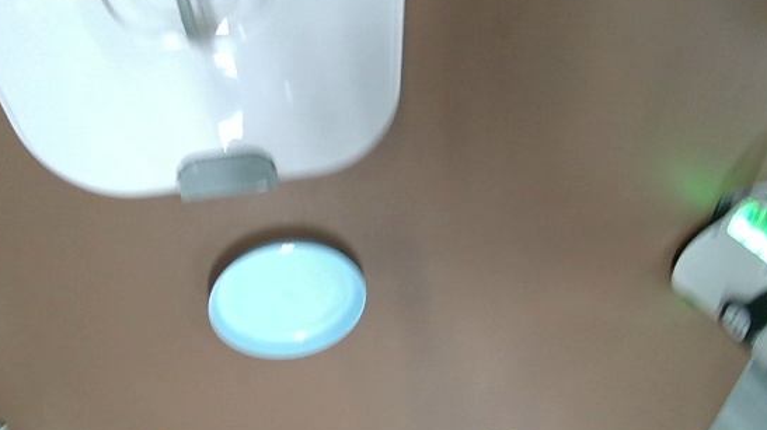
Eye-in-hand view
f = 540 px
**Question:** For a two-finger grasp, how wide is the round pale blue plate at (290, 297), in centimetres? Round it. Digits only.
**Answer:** 19

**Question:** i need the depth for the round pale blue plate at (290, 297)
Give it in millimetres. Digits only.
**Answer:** 662

